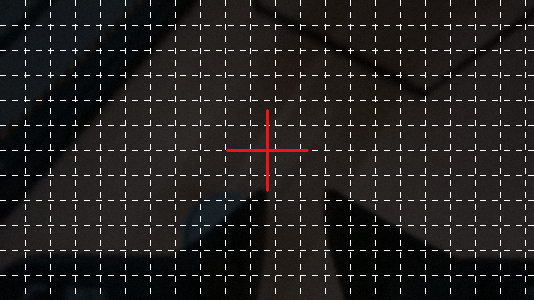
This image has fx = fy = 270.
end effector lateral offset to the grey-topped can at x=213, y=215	left by 5.5 cm
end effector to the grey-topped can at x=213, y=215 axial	8.9 cm
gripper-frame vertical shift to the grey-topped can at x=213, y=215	down by 6.5 cm
